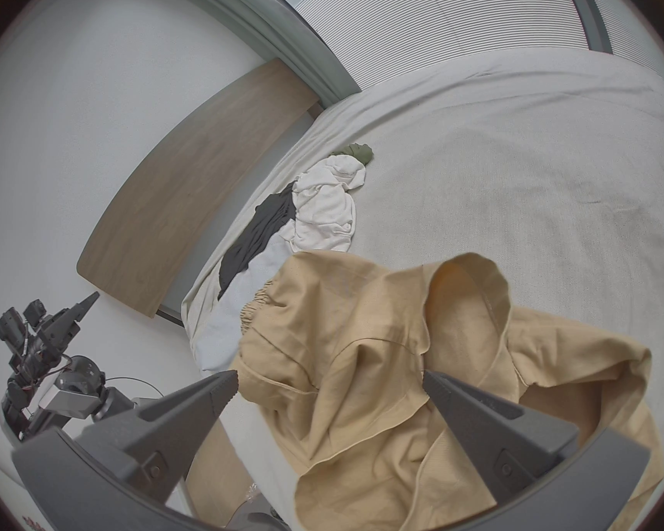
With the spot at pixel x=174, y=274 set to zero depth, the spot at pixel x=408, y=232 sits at -0.43 m.
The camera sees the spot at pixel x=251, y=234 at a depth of 0.48 m.
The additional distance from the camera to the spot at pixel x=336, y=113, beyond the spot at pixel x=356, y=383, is 0.73 m.
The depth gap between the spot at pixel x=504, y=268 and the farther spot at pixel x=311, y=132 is 0.75 m.
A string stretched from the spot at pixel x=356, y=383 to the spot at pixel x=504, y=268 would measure 0.17 m.
